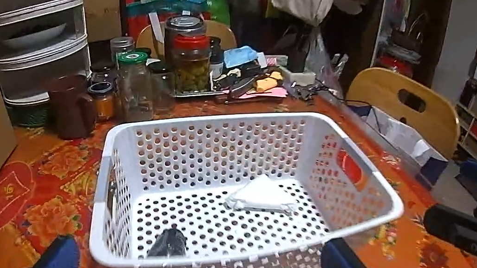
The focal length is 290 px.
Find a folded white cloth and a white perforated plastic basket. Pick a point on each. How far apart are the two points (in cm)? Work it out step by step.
Folded white cloth: at (261, 197), depth ≈ 38.5 cm
White perforated plastic basket: at (217, 140), depth ≈ 39.5 cm
Gap in the image plane ≈ 9.9 cm
Depth gap = 39.5 − 38.5 = 1.0 cm
Total distance = √(gap in the image plane² + depth gap²) = √(9.9² + 1.0²) = 10.0 cm
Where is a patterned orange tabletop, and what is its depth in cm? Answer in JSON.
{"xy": [59, 181], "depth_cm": 44.5}
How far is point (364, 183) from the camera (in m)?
0.298
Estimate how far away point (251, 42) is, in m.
1.202
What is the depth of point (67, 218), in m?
0.384
